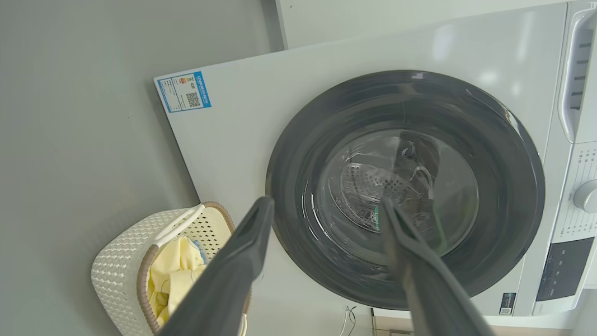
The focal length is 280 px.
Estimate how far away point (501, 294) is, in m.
0.548
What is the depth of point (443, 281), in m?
0.070
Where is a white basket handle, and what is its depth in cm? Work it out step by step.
Pixel: (166, 234)
Edge pixels: (155, 244), (203, 203)
Size in the image = sqrt((203 - 155)^2 + (244 - 203)^2) = 63 px
True size: about 9.9 cm
Depth = focal length * true size / size in the image = 280 * 9.9 / 63 = 44.0 cm
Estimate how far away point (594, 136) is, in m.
0.405
